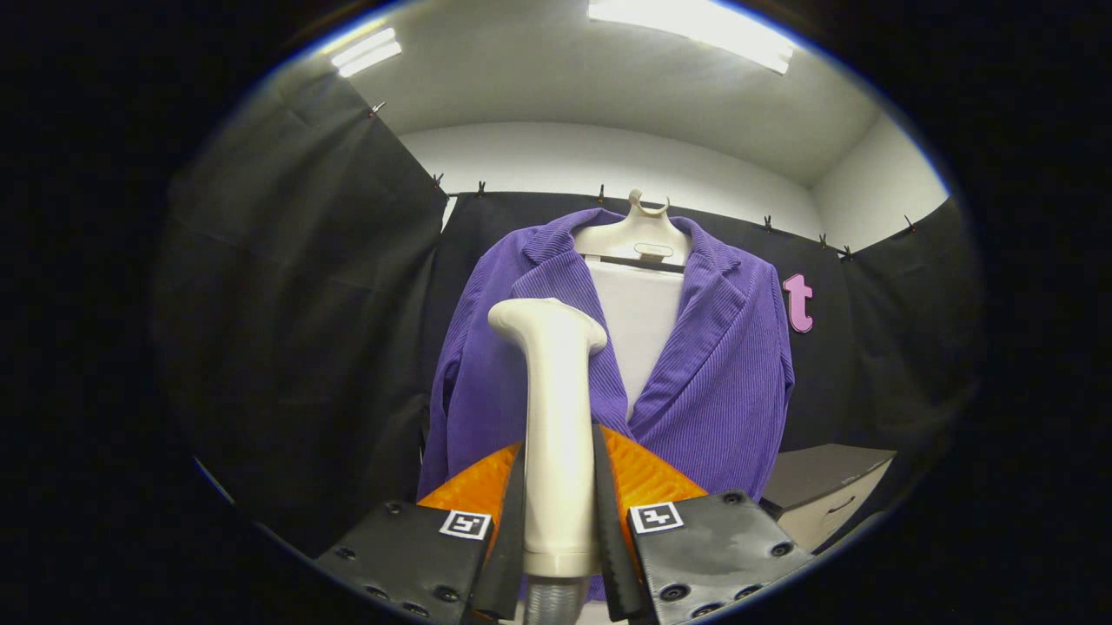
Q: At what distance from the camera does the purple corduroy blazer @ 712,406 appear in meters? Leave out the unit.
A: 0.261
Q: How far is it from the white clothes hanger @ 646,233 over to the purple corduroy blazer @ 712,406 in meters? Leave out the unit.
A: 0.265
